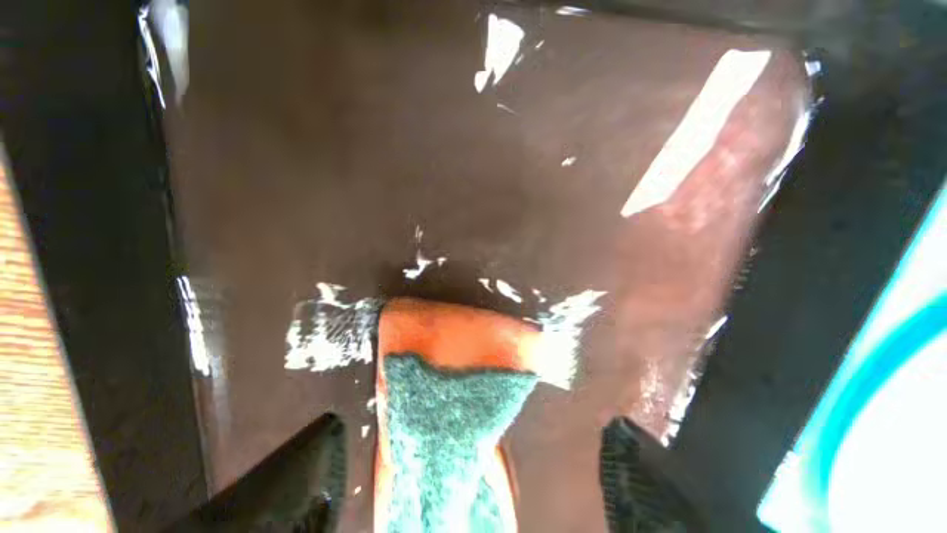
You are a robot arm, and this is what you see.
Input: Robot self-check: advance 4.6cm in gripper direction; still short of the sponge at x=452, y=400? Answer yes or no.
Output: No.
